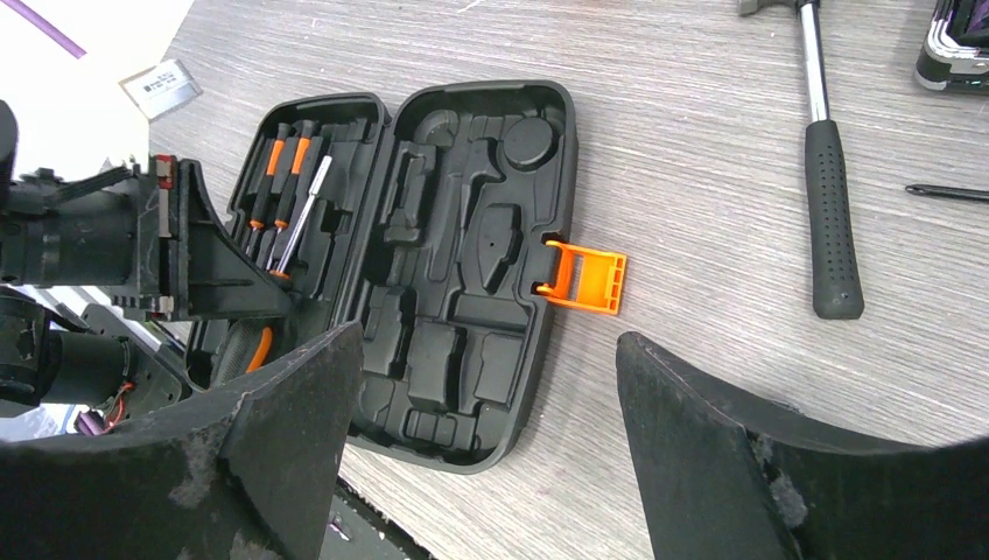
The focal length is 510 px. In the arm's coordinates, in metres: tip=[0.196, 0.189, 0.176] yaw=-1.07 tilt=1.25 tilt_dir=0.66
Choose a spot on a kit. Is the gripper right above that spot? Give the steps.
Kit: pixel (455, 258)
Spot straight below the gripper: (613, 396)
Error right in the picture ≈ -0.098 m
Error up in the picture ≈ 0.094 m
Picture right, in the arm's axes = (cos(yaw), sin(yaw)) = (cos(-1.07), sin(-1.07)) = (0.480, -0.877)
Picture up, in the arm's axes = (-sin(yaw), cos(yaw)) = (0.877, 0.480)
Move = error right × picture right + error up × picture up = -0.098 × (0.480, -0.877) + 0.094 × (0.877, 0.480) = (0.035, 0.131) m
Goal = tip + move = (0.196, 0.189) + (0.035, 0.131) = (0.231, 0.320) m
Distance to move = √(0.035² + 0.131²) = 0.136 m
Lined up (within 0.02 m)? 0.136 ≥ 0.02, so no
